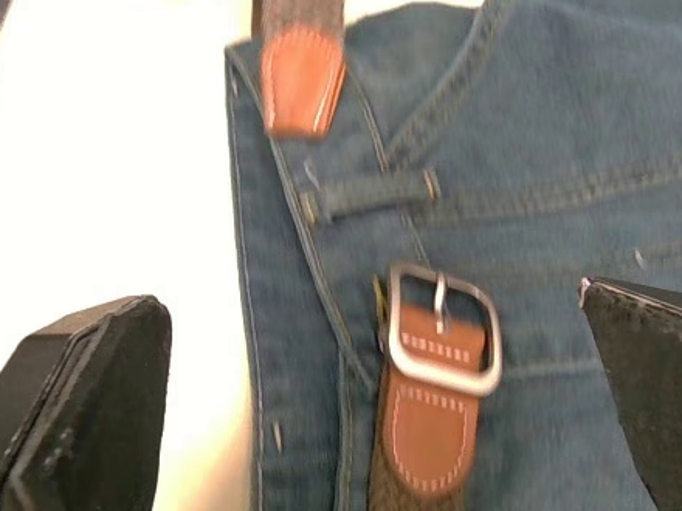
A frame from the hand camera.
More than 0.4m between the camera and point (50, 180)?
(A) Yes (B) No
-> B
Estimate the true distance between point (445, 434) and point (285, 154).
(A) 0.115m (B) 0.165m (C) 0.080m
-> A
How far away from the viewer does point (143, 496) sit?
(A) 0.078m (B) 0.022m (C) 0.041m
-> A
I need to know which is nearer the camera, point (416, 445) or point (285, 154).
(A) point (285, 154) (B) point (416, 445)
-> B
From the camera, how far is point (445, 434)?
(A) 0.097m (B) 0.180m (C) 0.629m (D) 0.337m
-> B
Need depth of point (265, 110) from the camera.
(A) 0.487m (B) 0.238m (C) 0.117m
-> B
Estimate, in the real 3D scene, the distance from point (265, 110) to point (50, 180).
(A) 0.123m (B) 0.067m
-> A
